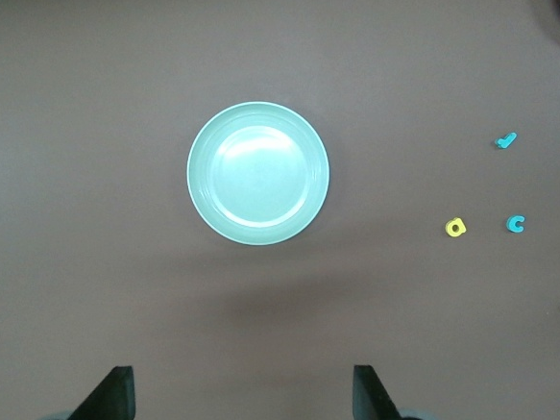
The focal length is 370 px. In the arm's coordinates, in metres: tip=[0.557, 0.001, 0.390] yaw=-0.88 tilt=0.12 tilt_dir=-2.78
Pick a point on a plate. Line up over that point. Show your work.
Plate: pixel (257, 170)
Spot straight below the gripper: (271, 222)
Gap right in the image: about -0.018 m
Gap up in the image: about 0.074 m
Image right, in the arm's axes = (cos(yaw), sin(yaw)) = (cos(-0.88), sin(-0.88)) = (0.637, -0.771)
Image up, in the arm's axes = (-sin(yaw), cos(yaw)) = (0.771, 0.637)
Move = gap right * image right + gap up * image up = -0.018 * (0.637, -0.771) + 0.074 * (0.771, 0.637) = (0.046, 0.061) m
Target = tip + move = (0.557, 0.001) + (0.046, 0.061) = (0.603, 0.062) m
Distance to move = sqrt(0.046^2 + 0.061^2) = 0.076 m
Lined up before moving (within 0.02 m)? 0.076 >= 0.02, so no
